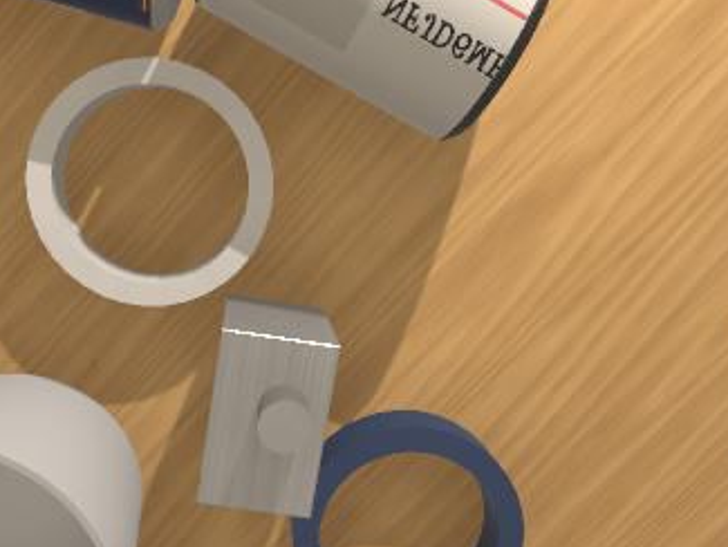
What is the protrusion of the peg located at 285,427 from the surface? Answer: 2 centimeters.
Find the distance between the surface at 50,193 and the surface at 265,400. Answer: 12 centimeters.
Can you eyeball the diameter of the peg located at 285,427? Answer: 2 centimeters.
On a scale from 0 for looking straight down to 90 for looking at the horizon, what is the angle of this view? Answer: 11 degrees.
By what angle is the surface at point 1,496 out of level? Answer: 0 degrees.
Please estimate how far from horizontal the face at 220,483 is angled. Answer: 0 degrees.
